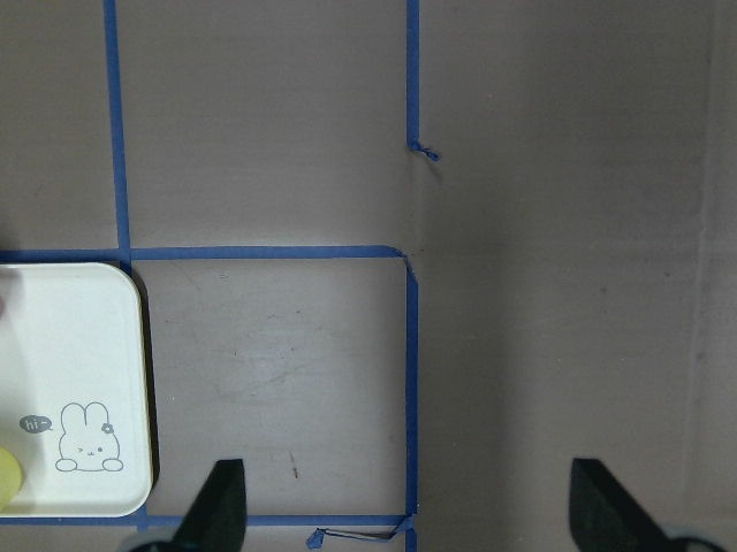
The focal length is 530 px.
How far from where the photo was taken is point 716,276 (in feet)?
1.46

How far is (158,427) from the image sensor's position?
0.47m

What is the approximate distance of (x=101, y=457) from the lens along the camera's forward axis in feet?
1.54

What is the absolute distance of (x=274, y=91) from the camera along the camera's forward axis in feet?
1.41

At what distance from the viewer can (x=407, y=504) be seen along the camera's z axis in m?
0.47

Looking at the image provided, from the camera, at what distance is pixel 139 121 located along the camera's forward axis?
1.420ft

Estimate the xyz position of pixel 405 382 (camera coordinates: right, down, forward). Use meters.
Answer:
(0.030, 0.090, 0.459)

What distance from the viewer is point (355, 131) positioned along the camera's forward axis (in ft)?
1.42

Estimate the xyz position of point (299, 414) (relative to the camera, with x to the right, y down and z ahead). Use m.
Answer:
(-0.062, 0.118, 0.463)

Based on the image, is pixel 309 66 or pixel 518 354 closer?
pixel 309 66

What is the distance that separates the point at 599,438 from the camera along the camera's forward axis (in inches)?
18.29

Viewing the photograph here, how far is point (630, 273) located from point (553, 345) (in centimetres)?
8.8

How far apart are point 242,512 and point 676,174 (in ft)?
1.42

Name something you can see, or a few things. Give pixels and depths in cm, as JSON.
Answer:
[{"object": "rabbit drawing", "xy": [86, 437], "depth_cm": 46.6}]

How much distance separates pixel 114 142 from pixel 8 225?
11.5 centimetres

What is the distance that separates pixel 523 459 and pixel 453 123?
29.4 cm
